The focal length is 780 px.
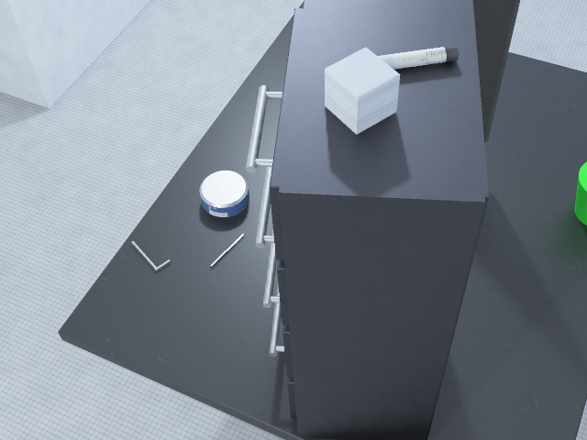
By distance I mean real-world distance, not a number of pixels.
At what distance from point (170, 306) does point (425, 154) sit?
66.3 centimetres

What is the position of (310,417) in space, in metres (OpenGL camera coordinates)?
(0.023, -0.267, -1.060)

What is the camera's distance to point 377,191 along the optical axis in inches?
26.96

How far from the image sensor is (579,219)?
4.377 feet

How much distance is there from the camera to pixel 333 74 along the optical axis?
70.8 cm

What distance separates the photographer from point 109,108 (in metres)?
2.416

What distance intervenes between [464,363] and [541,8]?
1825 mm

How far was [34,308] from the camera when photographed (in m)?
1.979

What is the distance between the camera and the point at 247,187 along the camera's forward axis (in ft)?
4.471

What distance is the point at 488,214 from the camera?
4.427 feet

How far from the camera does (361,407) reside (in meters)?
1.020

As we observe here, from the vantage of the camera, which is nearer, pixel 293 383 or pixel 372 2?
pixel 372 2

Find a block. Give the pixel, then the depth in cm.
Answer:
(361, 90), 69.4 cm

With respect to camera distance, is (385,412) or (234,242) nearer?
(385,412)

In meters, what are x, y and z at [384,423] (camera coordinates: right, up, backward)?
(0.123, -0.275, -1.055)

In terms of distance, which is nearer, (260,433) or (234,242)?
(234,242)

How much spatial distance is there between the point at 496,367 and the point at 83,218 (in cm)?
133.6

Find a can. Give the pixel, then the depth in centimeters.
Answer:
(224,193), 135.3 centimeters

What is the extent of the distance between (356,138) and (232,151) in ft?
2.486
